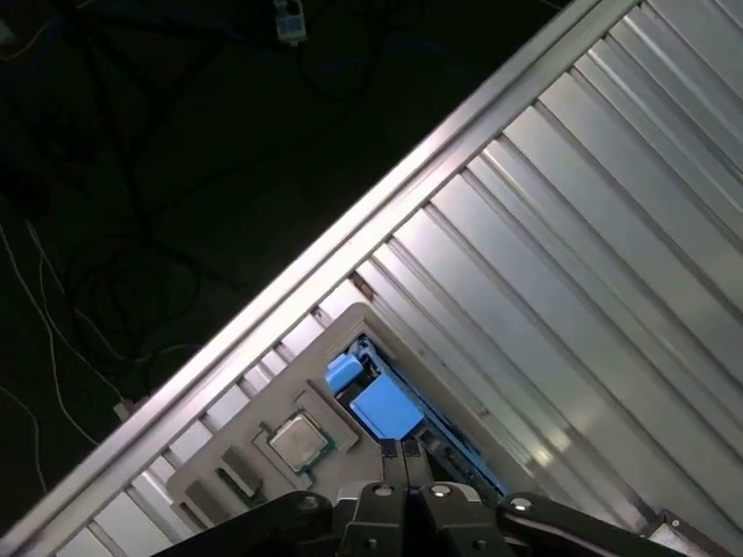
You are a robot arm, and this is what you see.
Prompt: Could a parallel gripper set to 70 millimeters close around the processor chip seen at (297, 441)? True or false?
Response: true

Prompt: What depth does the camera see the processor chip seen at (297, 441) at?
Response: 332 millimeters

